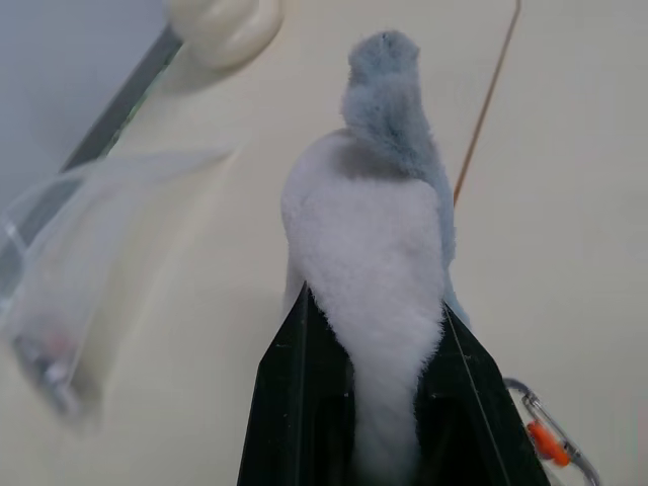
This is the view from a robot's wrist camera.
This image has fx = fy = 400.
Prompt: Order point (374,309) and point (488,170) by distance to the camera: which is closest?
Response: point (374,309)

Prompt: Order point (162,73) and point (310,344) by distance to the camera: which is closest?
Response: point (310,344)

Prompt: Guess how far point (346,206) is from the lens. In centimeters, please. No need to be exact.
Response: 7

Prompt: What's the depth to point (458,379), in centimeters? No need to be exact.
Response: 6

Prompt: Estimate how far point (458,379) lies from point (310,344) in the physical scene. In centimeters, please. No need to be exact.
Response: 2

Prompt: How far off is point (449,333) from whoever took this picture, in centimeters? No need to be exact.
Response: 6

